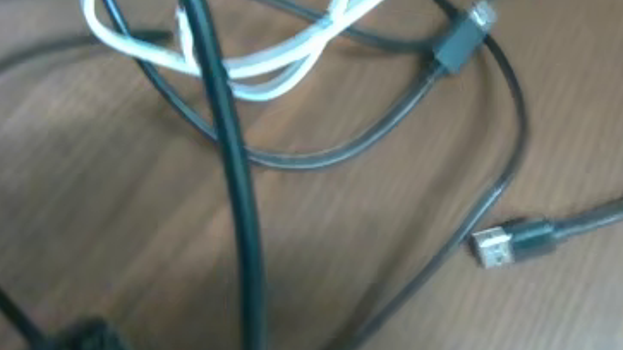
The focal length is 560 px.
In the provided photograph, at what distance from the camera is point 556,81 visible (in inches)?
9.91

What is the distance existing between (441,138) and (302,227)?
73mm

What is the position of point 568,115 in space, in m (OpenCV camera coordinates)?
(0.119, -0.027, 0.244)

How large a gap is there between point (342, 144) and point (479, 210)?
2.62 inches

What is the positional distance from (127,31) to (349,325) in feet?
0.584

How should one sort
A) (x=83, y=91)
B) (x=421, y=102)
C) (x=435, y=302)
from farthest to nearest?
1. (x=83, y=91)
2. (x=421, y=102)
3. (x=435, y=302)

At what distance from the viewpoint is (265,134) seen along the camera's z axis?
0.839 feet

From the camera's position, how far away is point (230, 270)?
0.232 meters

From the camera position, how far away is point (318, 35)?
26.8cm

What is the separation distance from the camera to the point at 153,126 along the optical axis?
0.263 meters

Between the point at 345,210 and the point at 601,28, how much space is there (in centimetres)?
15.9

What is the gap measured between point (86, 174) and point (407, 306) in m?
0.150

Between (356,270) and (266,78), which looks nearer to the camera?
(356,270)

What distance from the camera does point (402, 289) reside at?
221 mm

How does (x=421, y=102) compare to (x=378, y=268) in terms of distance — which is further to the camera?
(x=421, y=102)

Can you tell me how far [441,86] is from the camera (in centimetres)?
25.7

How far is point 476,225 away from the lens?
0.228 metres

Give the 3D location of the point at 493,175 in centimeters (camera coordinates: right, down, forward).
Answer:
(8.0, 0.0, 23.6)

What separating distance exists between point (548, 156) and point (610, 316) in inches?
2.81

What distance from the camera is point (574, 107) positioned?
245 mm

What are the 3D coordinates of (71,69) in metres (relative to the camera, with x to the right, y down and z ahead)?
(-0.114, -0.051, 0.281)

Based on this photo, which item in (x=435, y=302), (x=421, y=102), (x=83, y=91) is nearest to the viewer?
(x=435, y=302)
